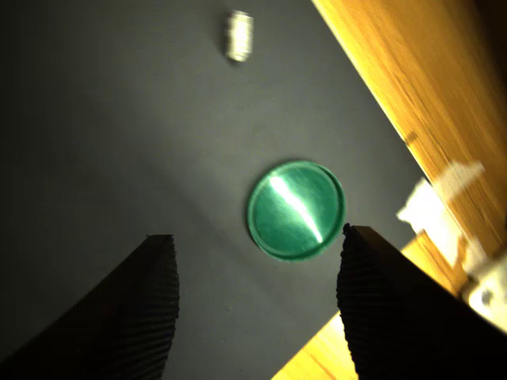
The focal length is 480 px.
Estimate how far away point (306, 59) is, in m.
0.315
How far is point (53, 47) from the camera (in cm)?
27.6
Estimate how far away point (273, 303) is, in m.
0.345
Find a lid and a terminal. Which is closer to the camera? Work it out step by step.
Lid: at (295, 209), depth ≈ 32.6 cm
Terminal: at (238, 36), depth ≈ 28.2 cm
Depths: 28.2 < 32.6
Closer: terminal
